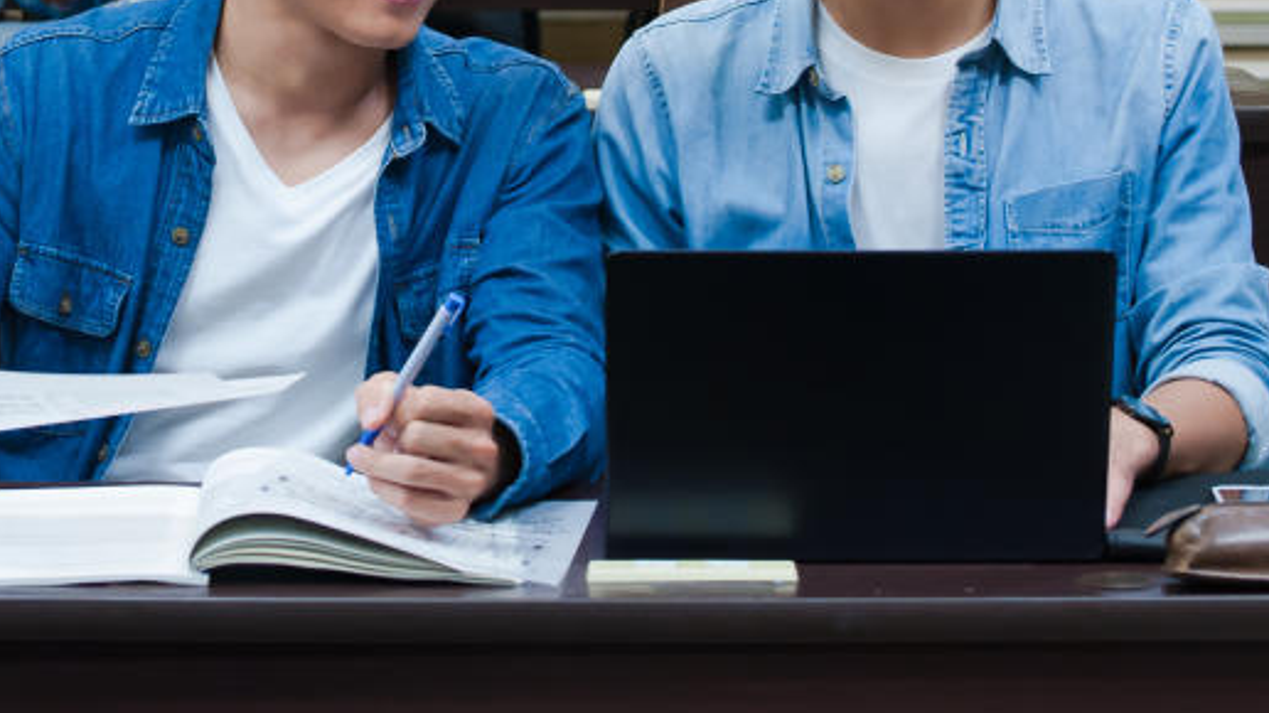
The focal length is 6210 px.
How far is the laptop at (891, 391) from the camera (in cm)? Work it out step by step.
Endpoints: (606, 407), (1112, 407)
True size ≈ 37.1 cm
Size in pixels = 1112 - 606 = 506 px
Distance = focal length × true size / size in pixels = 6210 × 37.1 / 506 = 455.3 cm
